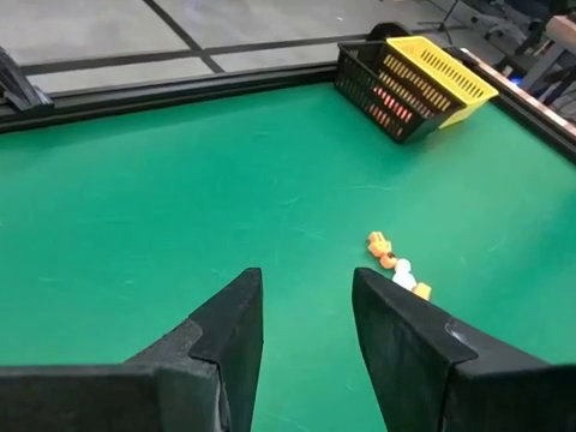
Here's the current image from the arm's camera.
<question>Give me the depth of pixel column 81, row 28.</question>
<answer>1722 mm.</answer>
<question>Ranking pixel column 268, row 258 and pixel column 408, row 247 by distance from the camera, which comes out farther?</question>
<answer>Pixel column 408, row 247.</answer>
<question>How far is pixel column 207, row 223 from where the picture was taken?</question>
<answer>303 mm.</answer>
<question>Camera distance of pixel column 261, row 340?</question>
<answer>96 mm.</answer>
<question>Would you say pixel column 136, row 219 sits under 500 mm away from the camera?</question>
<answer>Yes.</answer>
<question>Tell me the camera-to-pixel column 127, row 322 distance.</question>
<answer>233 mm.</answer>
